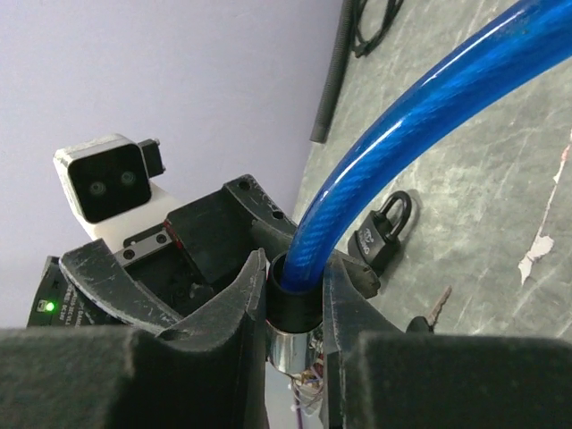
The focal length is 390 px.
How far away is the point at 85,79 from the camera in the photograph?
623 millimetres

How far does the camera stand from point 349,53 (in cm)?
60.6

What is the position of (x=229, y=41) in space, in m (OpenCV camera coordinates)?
(-0.094, -0.291, 0.658)

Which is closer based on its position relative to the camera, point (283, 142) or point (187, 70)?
point (187, 70)

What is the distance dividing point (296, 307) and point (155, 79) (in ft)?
2.098

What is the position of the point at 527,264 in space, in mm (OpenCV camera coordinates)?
(150, 31, 228)

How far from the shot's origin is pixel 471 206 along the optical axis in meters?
0.284

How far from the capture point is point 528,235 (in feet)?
0.757

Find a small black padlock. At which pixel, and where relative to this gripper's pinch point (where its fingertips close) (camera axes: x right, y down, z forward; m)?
(381, 233), offset (0.084, 0.000, 0.213)

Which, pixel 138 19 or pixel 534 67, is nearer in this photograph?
pixel 534 67

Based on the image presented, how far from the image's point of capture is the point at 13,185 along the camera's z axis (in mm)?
636

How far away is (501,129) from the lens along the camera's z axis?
0.885 ft

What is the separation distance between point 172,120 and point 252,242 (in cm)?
48.2

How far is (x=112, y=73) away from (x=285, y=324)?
2.165 ft

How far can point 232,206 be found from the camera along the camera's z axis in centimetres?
25.0

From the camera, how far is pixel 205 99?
0.666 metres

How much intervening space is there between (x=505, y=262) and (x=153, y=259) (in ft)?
0.727

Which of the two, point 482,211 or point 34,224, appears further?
point 34,224
